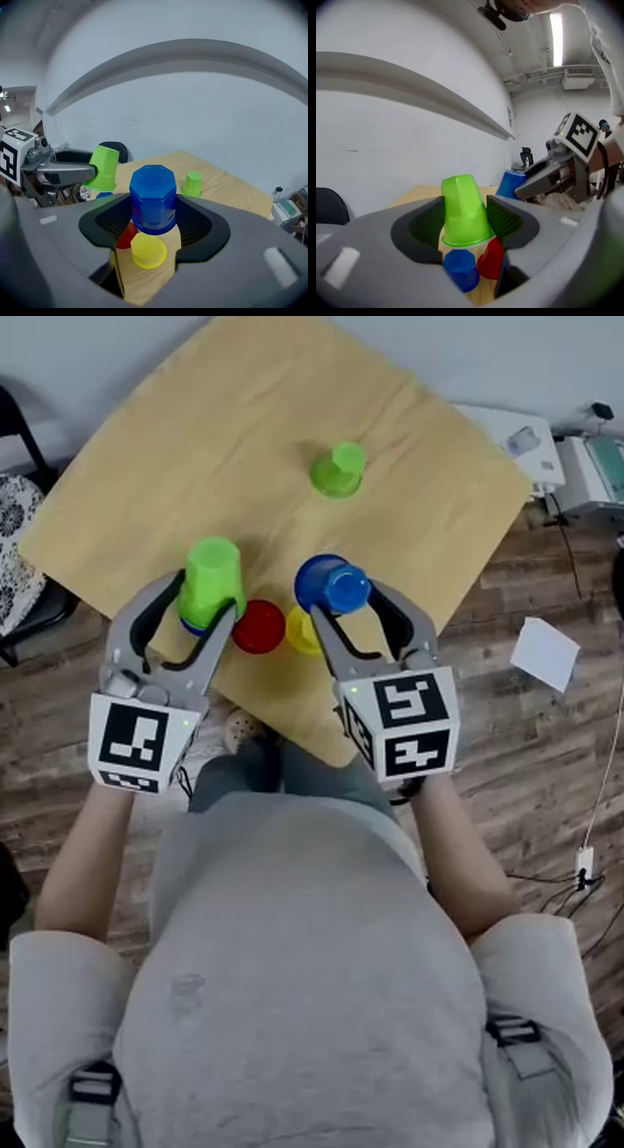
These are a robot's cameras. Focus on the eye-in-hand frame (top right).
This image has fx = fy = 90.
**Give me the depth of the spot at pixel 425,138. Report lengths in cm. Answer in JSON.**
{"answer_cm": 63.0}

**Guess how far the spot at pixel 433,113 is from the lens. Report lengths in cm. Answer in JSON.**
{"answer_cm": 68.2}

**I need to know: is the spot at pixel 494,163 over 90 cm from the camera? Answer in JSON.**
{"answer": true}

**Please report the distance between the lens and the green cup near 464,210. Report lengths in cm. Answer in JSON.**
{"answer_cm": 9.9}

